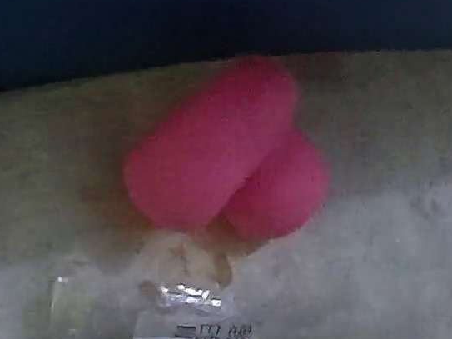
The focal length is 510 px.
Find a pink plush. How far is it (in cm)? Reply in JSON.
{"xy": [285, 191], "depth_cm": 11.6}
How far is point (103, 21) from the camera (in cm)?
9.8
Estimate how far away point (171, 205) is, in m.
0.10
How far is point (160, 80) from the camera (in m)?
0.14
